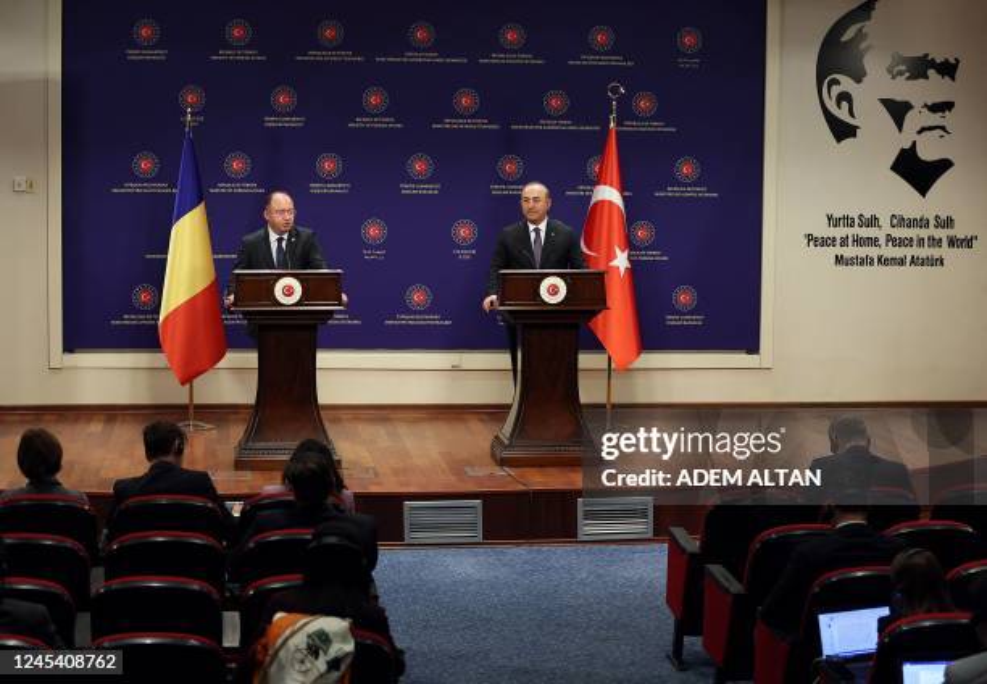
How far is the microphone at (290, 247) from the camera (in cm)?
939.1
